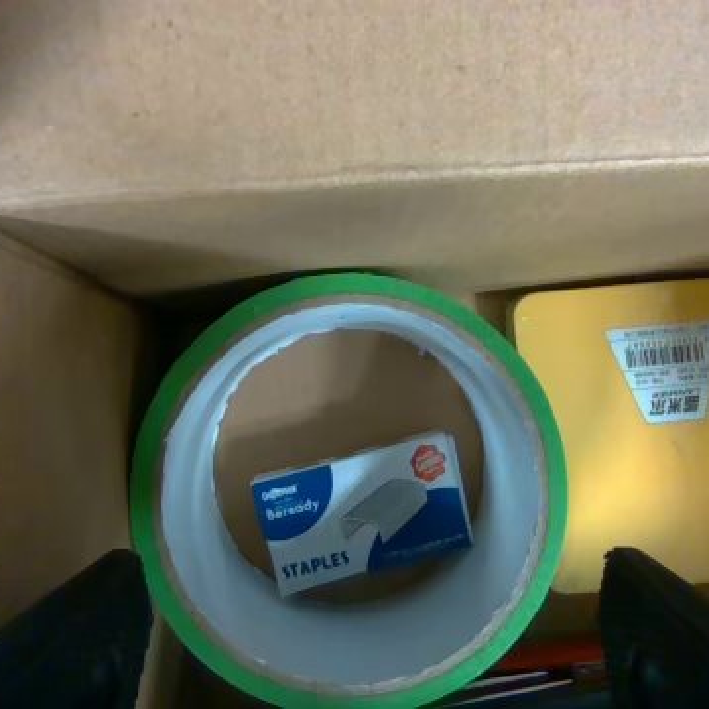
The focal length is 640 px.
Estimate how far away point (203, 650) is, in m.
0.127
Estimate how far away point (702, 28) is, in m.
0.085
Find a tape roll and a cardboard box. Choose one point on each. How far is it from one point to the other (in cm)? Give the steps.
Tape roll: pixel (383, 652), depth ≈ 13.8 cm
Cardboard box: pixel (487, 146), depth ≈ 8.6 cm
Difference across the image ≈ 9.3 cm
Depth difference = 13.8 - 8.6 = 5.2 cm
Total distance = √(difference across the image² + depth difference²) = √(9.3² + 5.2²) = 10.7 cm
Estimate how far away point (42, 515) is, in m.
0.093
